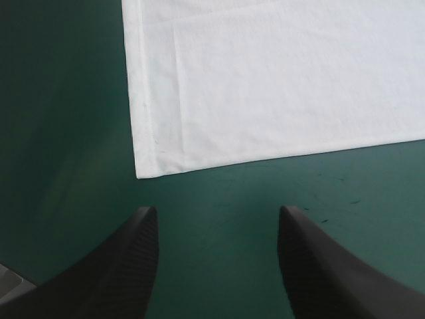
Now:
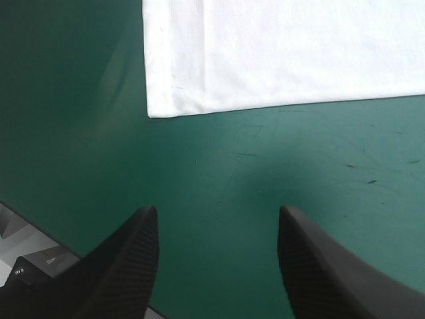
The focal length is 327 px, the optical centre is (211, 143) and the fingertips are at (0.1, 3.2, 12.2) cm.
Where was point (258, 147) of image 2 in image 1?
[231, 198]
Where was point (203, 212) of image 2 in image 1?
[188, 258]
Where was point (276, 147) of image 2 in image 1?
[246, 197]
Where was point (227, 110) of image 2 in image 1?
[203, 168]
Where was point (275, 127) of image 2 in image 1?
[243, 180]
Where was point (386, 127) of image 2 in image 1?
[330, 175]
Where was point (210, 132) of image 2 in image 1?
[190, 188]
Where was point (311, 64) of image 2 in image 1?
[267, 128]
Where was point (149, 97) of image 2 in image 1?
[136, 161]
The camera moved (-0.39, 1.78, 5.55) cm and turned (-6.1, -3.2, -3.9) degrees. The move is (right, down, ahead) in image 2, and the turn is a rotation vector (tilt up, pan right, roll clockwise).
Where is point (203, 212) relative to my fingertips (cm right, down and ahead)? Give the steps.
In image 1: (188, 258)
Lens distortion: small
Corrected for the turn = (188, 258) rotated by (6.1, 3.2, 3.9) degrees = (200, 219)
Disparity in y = 219 − 212 = 7 px, too small to triangulate
Depth by eye ≈ 27.7 cm
Right of the camera = (x − centre x) × depth ÷ focal length = (203 − 211) × 27.7 ÷ 327 = -0.7 cm
Down from the camera = (y − centre y) × depth ÷ focal length = (212 − 143) × 27.7 ÷ 327 = 5.8 cm
From the fingertips = (right, down, depth) − fingertips = (-0.7, 5.8, 27.7) − (0.1, 3.2, 12.2) = (-0.8, 2.6, 15.5) cm
If I closed now, would that point be between the fingertips? no
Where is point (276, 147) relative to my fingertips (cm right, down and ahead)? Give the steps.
In image 1: (246, 197)
Lens distortion: small
Corrected for the turn = (246, 197) rotated by (6.1, 3.2, 3.9) degrees = (261, 165)
Disparity in y = 165 − 147 = 18 px
Pixels from centre = 165 − 143 = 22 px
Depth = (focal length × move down − pixels from centre × move ahead) ÷ disparity = (327 × 1.78 − 22 × 5.55) ÷ 18 = (582.06 − 122.1) ÷ 18 = 459.96 ÷ 18 = 25.6 cm
Right of the camera = (x − centre x) × depth ÷ focal length = (276 − 211) × 25.6 ÷ 327 = 5.1 cm
Down from the camera = (y − centre y) × depth ÷ focal length = (147 − 143) × 25.6 ÷ 327 = 0.3 cm
From the fingertips = (right, down, depth) − fingertips = (5.1, 0.3, 25.6) − (0.1, 3.2, 12.2) = (5.0, -2.9, 13.4) cm
If I closed now, would that point be between the fingertips? no
